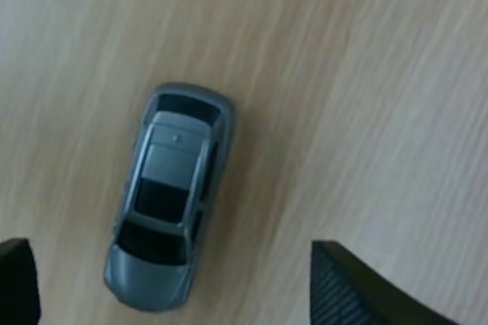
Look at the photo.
### how long the car is? A rough figure will do.
7 cm end to end.

### What's the camera depth reading for the car? A rough figure will do.
It's roughly 14 cm from the lens.

